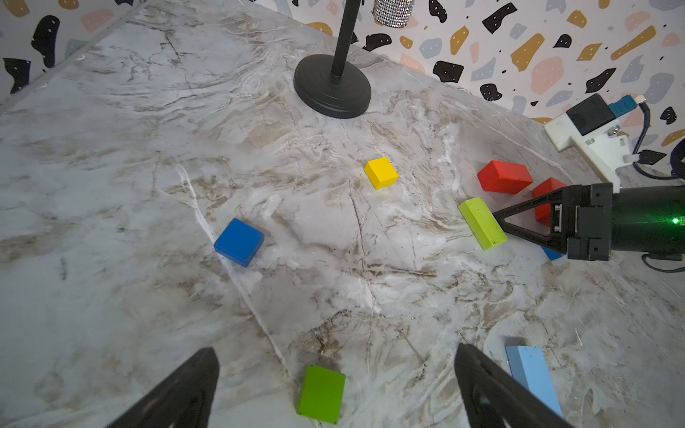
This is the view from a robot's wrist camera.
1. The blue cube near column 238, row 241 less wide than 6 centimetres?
yes
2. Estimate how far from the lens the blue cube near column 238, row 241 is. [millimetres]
208 millimetres
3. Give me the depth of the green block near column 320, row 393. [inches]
6.9 inches
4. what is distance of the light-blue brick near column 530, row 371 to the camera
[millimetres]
223 millimetres
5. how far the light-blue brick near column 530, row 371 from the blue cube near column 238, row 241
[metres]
0.287 metres
